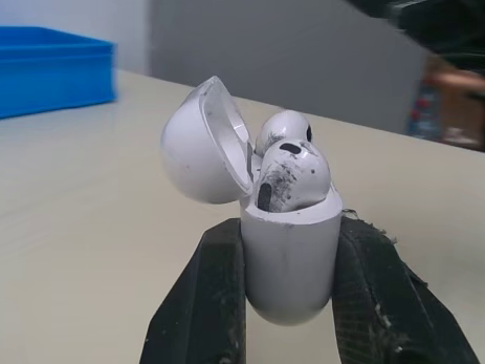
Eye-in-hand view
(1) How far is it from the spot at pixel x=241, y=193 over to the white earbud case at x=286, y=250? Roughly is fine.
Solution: 13 millimeters
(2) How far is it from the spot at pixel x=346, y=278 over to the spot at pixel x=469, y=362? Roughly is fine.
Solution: 24 millimeters
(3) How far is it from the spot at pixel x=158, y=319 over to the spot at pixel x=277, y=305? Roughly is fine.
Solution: 25 millimeters
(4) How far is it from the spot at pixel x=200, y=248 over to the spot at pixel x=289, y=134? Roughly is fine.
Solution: 33 millimeters
